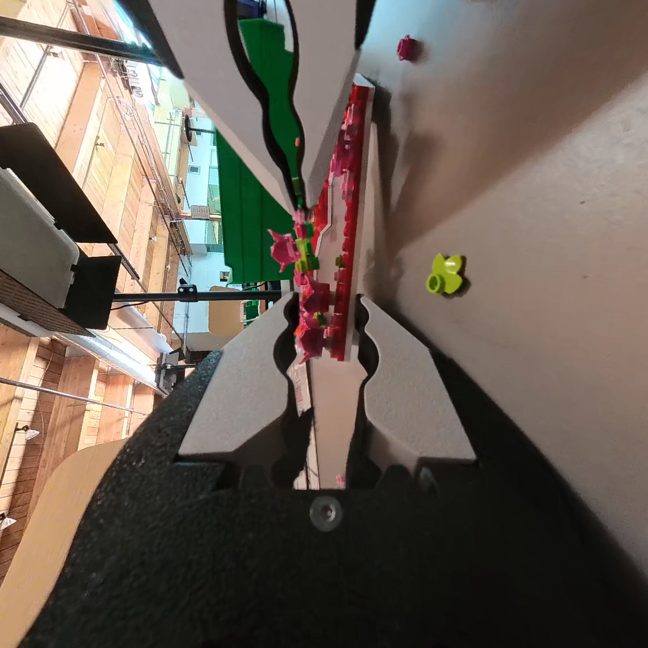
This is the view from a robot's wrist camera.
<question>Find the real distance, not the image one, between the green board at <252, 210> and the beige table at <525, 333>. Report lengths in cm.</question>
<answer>~36.3 cm</answer>
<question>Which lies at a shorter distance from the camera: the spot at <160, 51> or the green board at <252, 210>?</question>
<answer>the spot at <160, 51></answer>
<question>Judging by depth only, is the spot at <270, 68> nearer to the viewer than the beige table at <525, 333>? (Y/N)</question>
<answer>N</answer>
